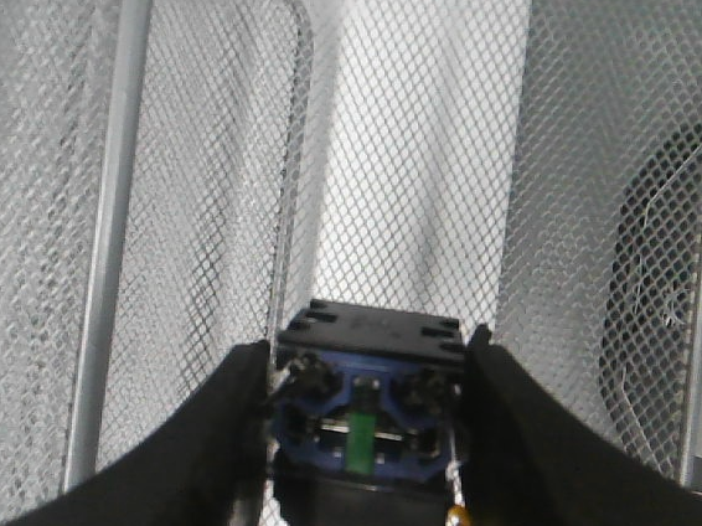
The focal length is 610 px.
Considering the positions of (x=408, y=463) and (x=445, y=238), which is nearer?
(x=408, y=463)

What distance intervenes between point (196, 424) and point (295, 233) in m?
0.216

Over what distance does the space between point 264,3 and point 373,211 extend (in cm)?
11.6

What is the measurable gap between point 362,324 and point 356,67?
0.671ft

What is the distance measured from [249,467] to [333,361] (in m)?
0.022

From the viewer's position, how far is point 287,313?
30.3 cm

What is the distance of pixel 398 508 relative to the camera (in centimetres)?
10.3

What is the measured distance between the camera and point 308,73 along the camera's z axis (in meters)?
0.299

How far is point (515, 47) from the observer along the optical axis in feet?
0.936

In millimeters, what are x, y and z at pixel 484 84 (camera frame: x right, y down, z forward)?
(64, -85, 288)

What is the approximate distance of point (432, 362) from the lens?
10.7cm

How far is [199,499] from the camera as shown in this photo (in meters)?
0.076

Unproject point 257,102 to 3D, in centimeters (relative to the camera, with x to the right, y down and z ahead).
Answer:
(-4.6, -8.0, 30.2)

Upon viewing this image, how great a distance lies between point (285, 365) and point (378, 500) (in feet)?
0.092

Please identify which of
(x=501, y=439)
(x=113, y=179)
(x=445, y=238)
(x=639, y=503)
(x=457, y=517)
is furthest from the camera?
(x=445, y=238)

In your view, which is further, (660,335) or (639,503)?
(660,335)

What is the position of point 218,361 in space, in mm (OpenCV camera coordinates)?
(-66, 49, 307)

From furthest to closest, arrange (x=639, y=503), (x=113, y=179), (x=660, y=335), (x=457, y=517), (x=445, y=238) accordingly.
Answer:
(x=445, y=238) > (x=660, y=335) > (x=113, y=179) > (x=457, y=517) > (x=639, y=503)

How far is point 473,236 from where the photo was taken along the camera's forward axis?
0.950ft

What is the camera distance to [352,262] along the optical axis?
299 millimetres

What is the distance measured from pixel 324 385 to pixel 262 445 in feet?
0.052

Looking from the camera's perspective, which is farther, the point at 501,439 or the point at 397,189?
the point at 397,189

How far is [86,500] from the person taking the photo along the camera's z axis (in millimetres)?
70
